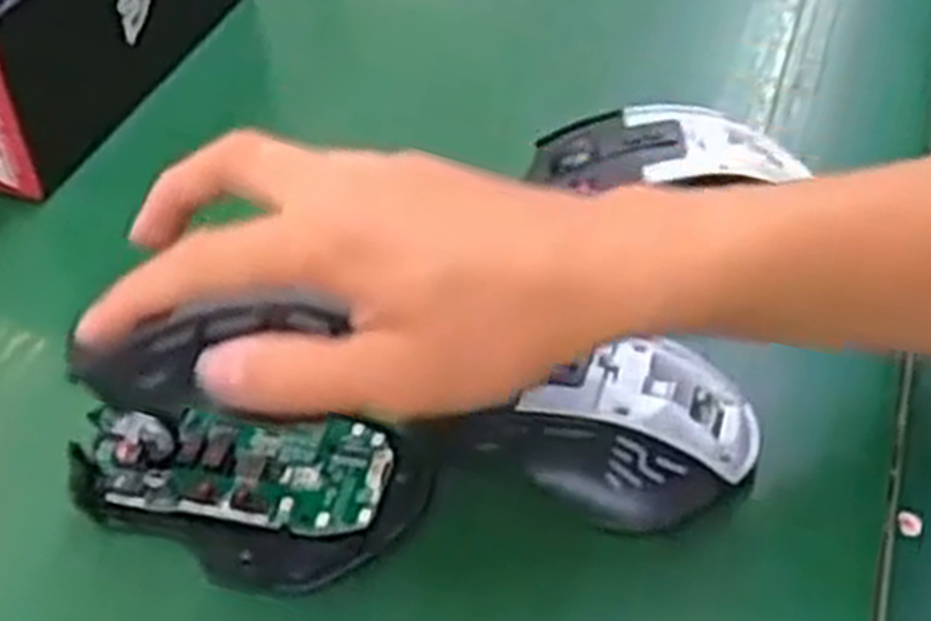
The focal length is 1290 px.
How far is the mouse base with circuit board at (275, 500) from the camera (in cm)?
42.5
